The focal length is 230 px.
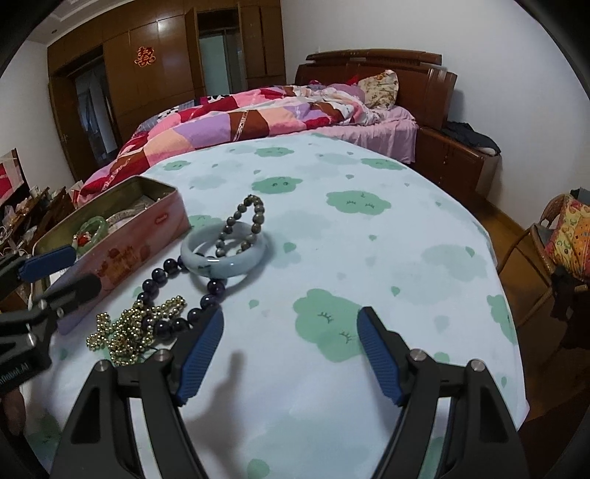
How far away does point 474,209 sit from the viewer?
1.096 metres

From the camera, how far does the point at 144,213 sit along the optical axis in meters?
0.179

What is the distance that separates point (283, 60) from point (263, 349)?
3877mm

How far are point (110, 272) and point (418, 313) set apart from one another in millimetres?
256

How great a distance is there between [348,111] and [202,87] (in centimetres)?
237.6

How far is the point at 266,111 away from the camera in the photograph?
38.06 inches

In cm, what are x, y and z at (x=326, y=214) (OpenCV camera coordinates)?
(3.9, -3.7, 22.5)

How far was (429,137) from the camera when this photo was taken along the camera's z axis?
111.7 cm

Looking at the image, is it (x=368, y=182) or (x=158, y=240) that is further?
(x=368, y=182)

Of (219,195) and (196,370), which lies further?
(219,195)

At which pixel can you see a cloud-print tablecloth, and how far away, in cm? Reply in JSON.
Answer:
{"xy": [369, 236], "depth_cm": 19.5}

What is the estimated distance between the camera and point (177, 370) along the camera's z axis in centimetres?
6.4

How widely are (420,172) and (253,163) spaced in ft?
4.654

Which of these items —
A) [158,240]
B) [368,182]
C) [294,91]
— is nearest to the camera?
[158,240]

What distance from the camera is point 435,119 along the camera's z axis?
1090 mm

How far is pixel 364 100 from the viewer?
50.28 inches

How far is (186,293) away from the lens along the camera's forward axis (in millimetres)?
167

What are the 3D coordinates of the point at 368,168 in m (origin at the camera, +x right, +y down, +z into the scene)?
(0.115, -0.118, 0.292)
